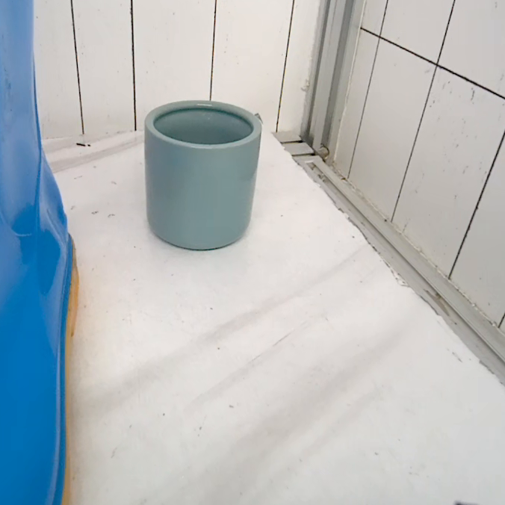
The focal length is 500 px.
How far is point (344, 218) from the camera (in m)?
0.39
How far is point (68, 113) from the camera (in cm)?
48.0
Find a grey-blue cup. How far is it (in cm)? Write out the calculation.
Position in the image: (196, 173)
Opposite edges: (202, 101), (202, 249)
Apparent size = 249 - 101 = 148 px
Real size ≈ 9.8 cm
Depth = focal length * real size / apparent size = 500 * 9.8 / 148 = 33.1 cm
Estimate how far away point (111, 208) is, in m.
0.38
